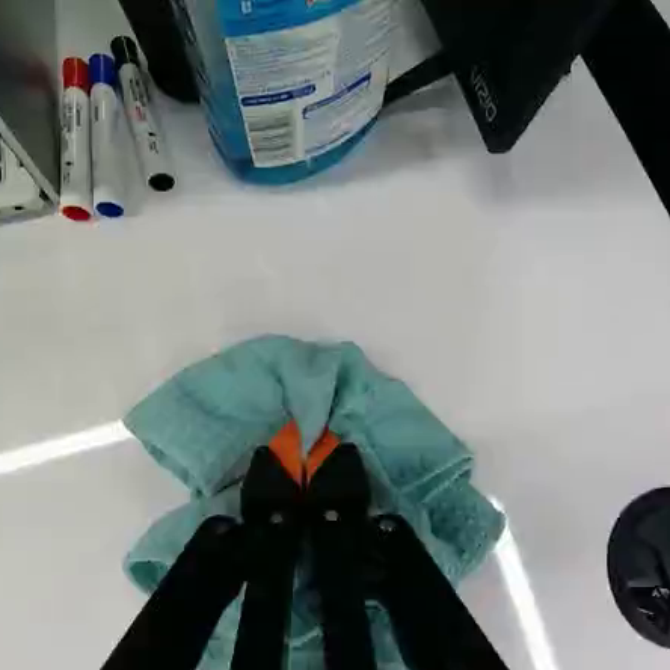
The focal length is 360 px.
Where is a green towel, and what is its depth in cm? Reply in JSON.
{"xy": [224, 406], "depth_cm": 18.2}
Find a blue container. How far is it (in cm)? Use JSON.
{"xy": [290, 67], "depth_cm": 16.6}
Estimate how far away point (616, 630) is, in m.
0.196
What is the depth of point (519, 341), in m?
0.226
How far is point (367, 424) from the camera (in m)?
0.181
